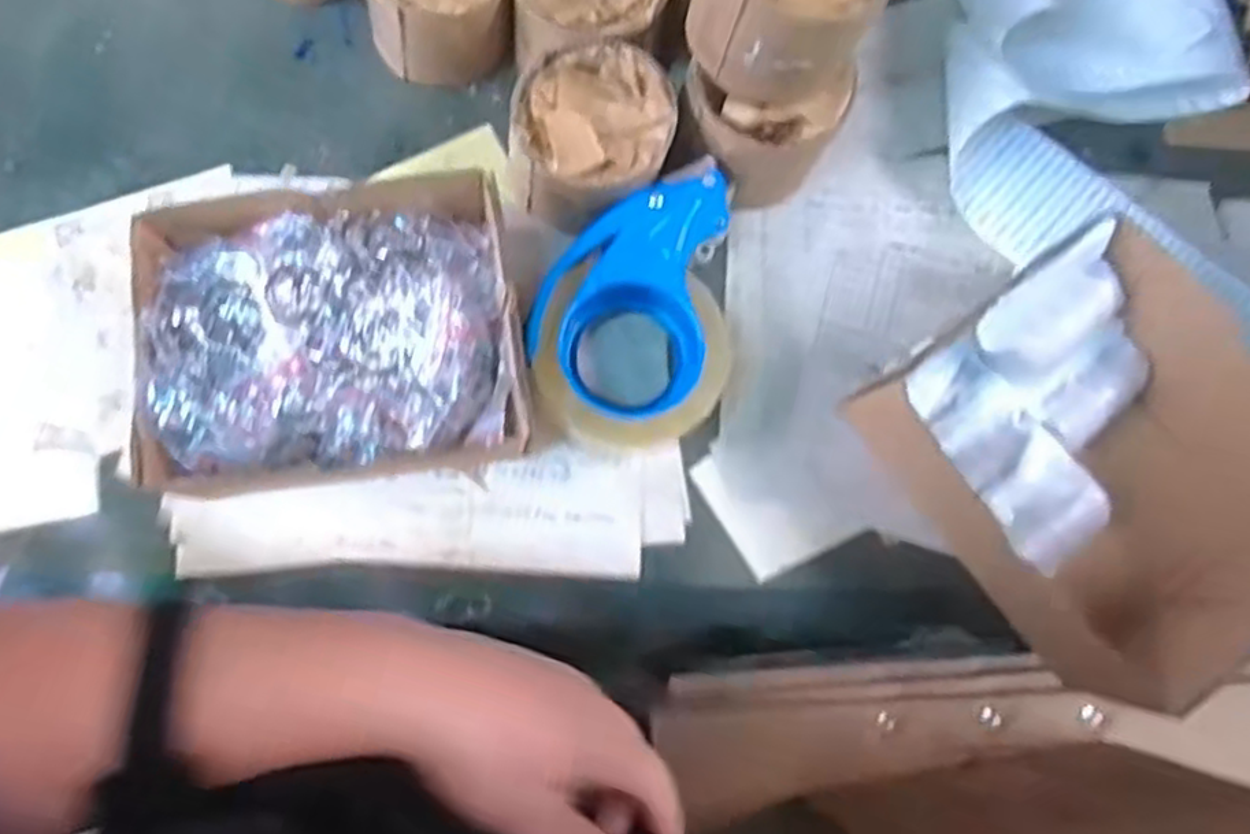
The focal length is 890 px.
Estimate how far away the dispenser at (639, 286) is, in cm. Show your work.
Opposite edges: (639, 188), (637, 449)
Physical size ≈ 15.1 cm
Size in pixels = sqrt((639 - 637)^2 + (449 - 188)^2) = 261 px
Depth = focal length * physical size / size in pixels = 890 * 15.1 / 261 = 51.5 cm
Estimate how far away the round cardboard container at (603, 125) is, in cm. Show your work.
Opposite edges: (575, 46), (574, 233)
Physical size ≈ 11.1 cm
Size in pixels = sqrt((575 - 574)^2 + (233 - 46)^2) = 187 px
Depth = focal length * physical size / size in pixels = 890 * 11.1 / 187 = 52.8 cm
